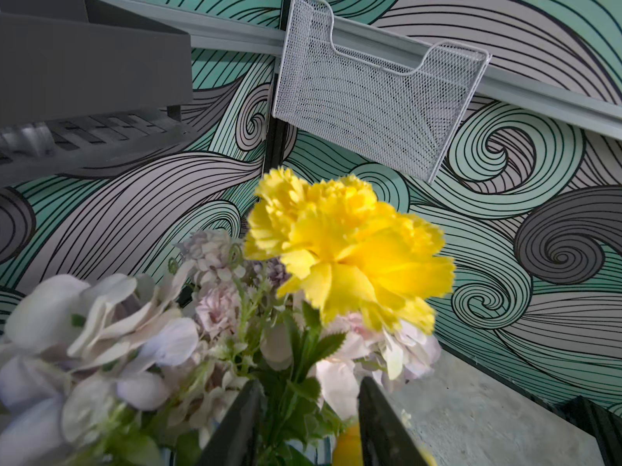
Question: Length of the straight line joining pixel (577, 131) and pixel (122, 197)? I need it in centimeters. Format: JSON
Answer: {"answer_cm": 60.9}

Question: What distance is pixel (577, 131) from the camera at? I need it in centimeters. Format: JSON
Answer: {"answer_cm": 35.6}

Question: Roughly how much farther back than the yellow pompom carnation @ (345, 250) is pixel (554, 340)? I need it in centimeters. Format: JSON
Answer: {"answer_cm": 41.1}

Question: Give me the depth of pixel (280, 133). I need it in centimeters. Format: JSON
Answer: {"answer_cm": 54.7}

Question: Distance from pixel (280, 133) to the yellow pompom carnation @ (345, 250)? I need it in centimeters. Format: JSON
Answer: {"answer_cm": 51.8}

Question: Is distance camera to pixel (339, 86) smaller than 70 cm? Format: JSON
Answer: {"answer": true}

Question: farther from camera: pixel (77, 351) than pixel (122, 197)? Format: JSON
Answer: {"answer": false}

